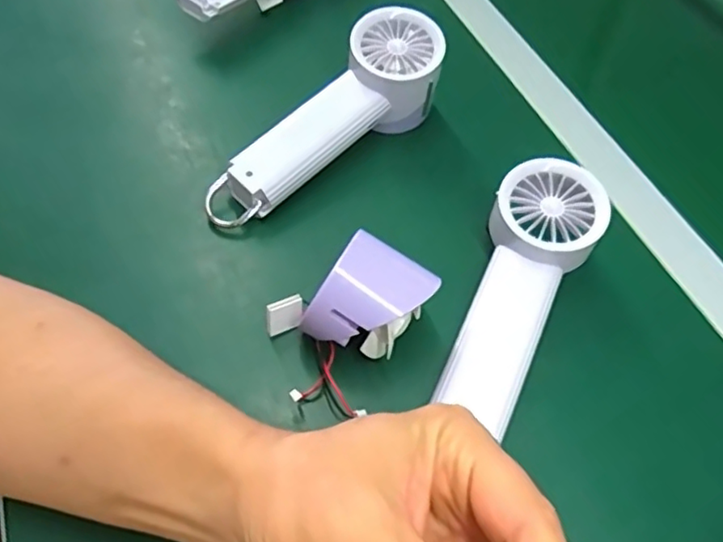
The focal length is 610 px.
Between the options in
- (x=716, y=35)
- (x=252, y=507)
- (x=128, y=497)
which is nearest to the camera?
(x=252, y=507)

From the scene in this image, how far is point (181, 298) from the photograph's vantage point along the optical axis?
37.3 cm

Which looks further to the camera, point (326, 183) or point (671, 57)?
point (671, 57)

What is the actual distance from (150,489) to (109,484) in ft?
0.056

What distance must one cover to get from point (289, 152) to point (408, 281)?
0.131 metres

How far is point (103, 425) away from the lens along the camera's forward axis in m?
0.232

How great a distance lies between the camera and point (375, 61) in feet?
1.333

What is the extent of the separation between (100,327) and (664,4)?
3.157 ft

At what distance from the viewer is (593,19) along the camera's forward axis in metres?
1.048

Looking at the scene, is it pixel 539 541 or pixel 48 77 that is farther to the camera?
pixel 48 77

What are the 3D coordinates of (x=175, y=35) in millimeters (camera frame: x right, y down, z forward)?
(-152, -192, 496)

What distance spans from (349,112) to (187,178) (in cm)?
11.8

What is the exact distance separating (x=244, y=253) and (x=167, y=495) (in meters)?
0.183

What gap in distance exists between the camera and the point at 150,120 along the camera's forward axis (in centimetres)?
44.7

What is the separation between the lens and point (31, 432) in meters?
0.238

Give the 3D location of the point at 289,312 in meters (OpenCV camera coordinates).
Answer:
(-0.040, 0.023, 0.341)

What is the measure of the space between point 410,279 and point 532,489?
143 millimetres

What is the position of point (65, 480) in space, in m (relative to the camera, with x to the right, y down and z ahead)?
(-0.115, 0.081, 0.238)

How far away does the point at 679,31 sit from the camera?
929 millimetres

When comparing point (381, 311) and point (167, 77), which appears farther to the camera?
point (167, 77)

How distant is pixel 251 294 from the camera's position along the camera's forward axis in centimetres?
36.3

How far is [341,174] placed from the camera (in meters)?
0.423

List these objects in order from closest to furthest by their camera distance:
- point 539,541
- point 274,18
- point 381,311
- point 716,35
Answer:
point 539,541, point 381,311, point 274,18, point 716,35
